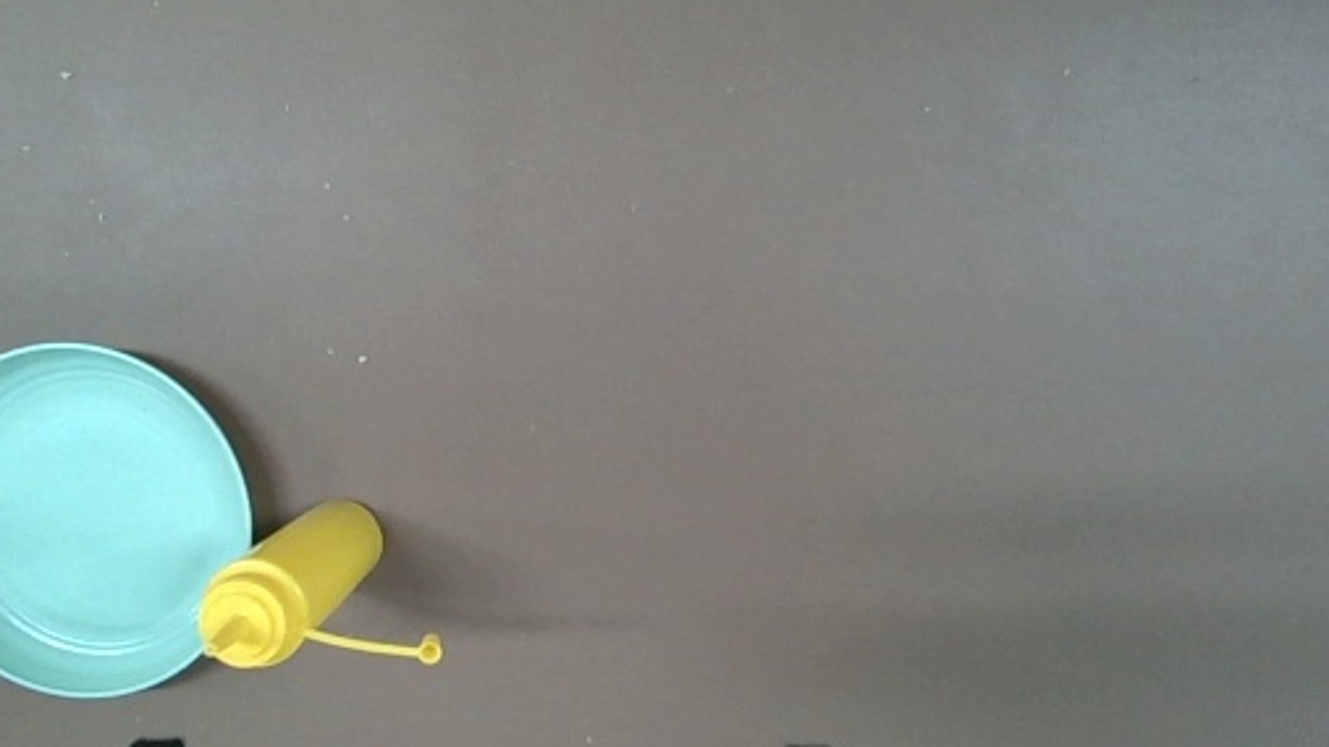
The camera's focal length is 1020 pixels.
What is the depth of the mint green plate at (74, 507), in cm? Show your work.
Real size ~ 19.6 cm
Edge pixels: (0, 672), (141, 362)
Apparent size = sqrt((141 - 0)**2 + (672 - 362)**2) = 341 px
Depth = focal length * real size / apparent size = 1020 * 19.6 / 341 = 58.6 cm
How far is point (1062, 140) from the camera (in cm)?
52.1
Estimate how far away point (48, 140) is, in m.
0.553
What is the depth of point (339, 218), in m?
0.548
